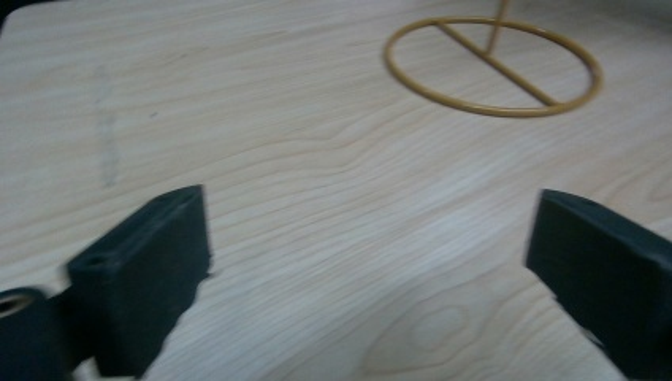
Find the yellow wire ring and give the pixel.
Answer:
(490, 67)

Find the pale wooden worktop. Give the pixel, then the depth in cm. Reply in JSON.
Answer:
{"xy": [301, 159], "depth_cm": 19.7}

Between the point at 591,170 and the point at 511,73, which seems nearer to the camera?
the point at 591,170

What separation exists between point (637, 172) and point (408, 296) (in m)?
0.149

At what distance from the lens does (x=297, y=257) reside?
0.152m

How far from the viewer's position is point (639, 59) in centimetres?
26.8

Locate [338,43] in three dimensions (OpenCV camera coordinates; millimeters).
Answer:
(2, -129, 301)

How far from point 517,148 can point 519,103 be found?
0.049 meters

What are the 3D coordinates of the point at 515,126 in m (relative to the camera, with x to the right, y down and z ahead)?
(0.112, -0.040, 0.214)

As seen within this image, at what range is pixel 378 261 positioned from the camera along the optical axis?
149mm

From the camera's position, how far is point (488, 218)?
0.536 ft

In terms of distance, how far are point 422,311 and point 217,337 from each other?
0.078 metres

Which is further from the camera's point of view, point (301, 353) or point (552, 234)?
point (301, 353)

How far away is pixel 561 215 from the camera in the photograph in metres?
0.081

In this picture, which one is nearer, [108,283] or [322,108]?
[108,283]

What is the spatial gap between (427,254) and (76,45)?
356 millimetres

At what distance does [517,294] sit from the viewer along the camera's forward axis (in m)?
0.136

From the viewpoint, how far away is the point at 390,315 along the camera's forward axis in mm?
132

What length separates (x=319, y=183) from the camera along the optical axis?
18.3 cm
